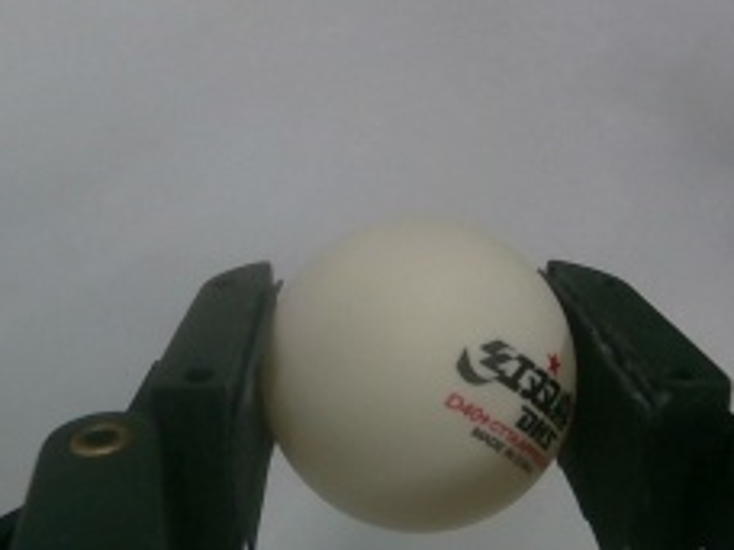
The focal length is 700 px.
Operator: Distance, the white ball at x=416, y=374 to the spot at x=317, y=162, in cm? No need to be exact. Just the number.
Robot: 19
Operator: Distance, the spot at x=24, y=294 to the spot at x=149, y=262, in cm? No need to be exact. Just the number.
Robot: 4
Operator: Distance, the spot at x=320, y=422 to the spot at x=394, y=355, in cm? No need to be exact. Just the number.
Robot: 1
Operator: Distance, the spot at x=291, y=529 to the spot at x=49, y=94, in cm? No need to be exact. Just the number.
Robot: 17
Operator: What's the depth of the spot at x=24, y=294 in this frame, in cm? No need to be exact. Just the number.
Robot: 19
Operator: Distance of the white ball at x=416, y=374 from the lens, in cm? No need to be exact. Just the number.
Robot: 7
